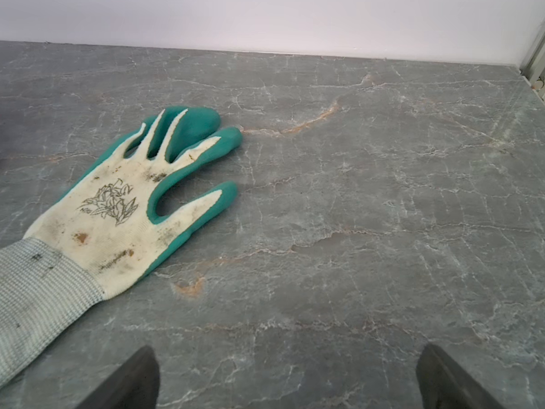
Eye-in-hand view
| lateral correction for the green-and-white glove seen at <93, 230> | left |
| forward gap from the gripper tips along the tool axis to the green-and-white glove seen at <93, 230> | 4.0 inches |
